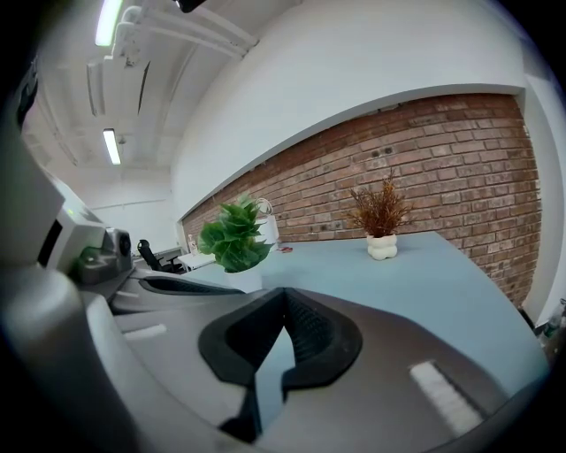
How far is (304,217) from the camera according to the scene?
88.7cm

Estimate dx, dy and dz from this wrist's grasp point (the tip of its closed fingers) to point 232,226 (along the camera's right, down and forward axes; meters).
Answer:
(-0.111, -0.047, 0.182)

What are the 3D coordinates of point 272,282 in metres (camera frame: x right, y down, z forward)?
(-0.039, 0.193, 0.418)

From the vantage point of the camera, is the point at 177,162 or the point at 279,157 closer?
the point at 279,157

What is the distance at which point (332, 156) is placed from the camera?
0.70 metres

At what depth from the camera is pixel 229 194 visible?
1406 mm

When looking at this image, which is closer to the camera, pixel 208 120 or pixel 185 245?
pixel 208 120

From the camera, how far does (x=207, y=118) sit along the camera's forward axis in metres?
1.32

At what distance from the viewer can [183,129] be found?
76.59 inches

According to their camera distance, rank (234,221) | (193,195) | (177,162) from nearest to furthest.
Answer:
(234,221) < (193,195) < (177,162)

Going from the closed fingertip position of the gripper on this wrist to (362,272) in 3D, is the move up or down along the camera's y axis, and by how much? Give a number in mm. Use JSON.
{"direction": "down", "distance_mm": 89}

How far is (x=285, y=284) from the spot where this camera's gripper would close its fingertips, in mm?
315

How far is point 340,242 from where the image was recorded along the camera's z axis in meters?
0.69

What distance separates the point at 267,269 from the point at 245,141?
0.97 m

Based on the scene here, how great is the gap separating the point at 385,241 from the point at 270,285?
1.308 ft

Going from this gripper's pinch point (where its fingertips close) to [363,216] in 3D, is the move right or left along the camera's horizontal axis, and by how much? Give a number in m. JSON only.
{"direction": "right", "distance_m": 0.269}

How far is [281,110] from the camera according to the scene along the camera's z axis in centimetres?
69.7

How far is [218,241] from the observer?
281mm

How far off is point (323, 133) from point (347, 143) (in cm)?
16.7

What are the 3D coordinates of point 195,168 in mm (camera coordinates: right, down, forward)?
(-1279, -804, 1635)

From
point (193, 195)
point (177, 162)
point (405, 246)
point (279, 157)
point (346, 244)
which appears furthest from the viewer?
point (177, 162)

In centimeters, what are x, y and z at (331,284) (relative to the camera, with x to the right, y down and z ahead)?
(12.6, 16.4, 33.4)

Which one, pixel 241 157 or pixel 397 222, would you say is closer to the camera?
pixel 397 222

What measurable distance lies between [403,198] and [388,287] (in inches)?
20.55

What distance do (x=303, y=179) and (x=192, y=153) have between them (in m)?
1.95

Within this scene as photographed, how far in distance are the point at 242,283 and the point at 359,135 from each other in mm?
860

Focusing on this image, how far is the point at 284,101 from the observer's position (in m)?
0.67
